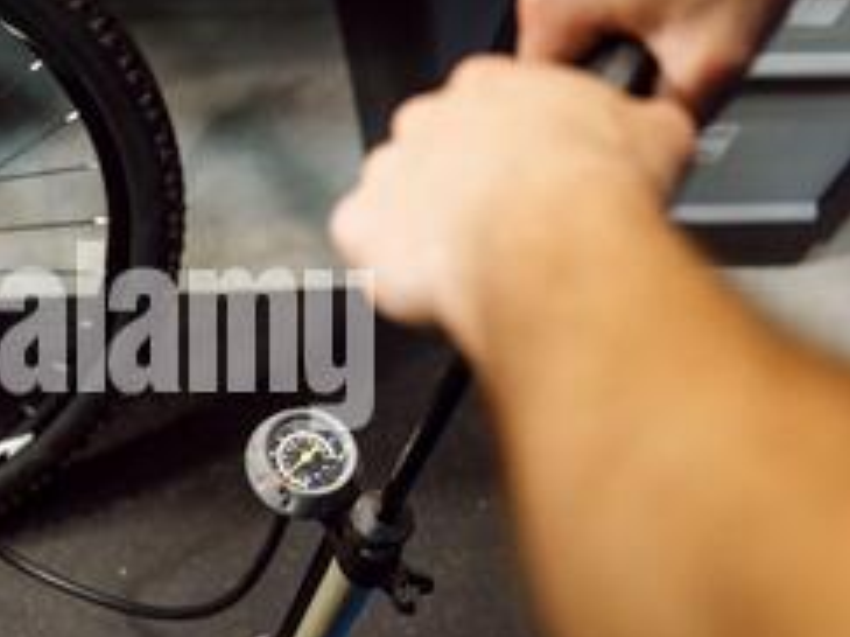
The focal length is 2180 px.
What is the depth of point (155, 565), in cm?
178.1
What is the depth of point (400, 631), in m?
1.759
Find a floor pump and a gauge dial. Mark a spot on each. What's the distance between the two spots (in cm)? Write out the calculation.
Floor pump: pixel (327, 596), depth ≈ 142.4 cm
Gauge dial: pixel (302, 463), depth ≈ 136.9 cm
Offset in the image plane ≈ 9.1 cm
Depth offset = 142.4 − 136.9 = 5.5 cm
Total distance = √(offset in the image plane² + depth offset²) = √(9.1² + 5.5²) = 10.6 cm
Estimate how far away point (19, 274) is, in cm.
192.8
